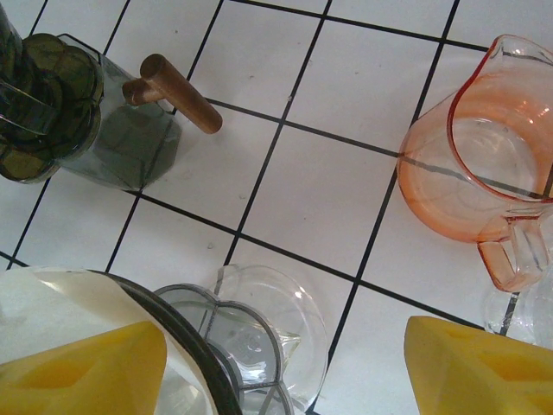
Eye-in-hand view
Looking at the wooden handle at pixel (158,73), how wide is it? -> ~0.019 meters
Of the two, the orange pitcher and the wooden handle at pixel (158,73), which is closest to the camera? -> the wooden handle
